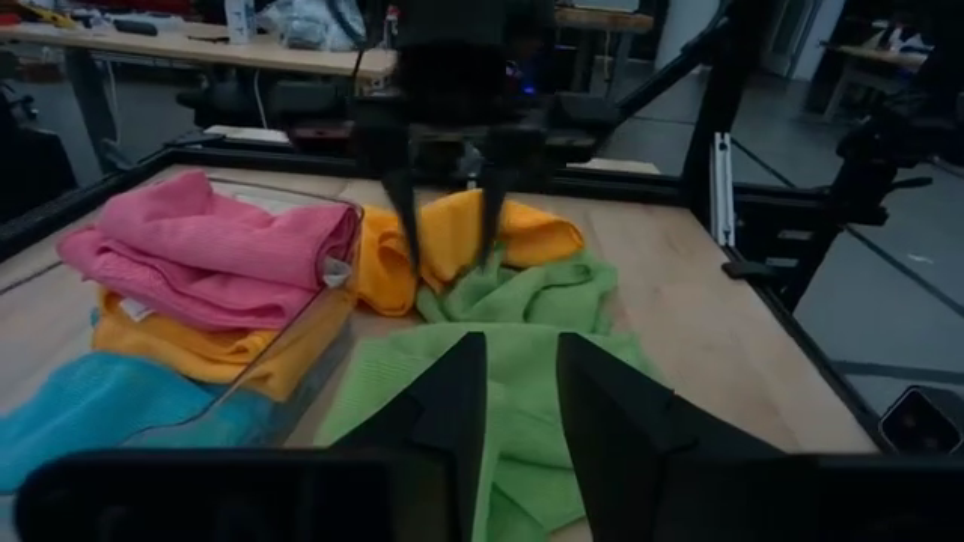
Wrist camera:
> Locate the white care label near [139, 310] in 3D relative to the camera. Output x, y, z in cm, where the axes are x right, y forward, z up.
(-21.4, 29.8, -2.2)
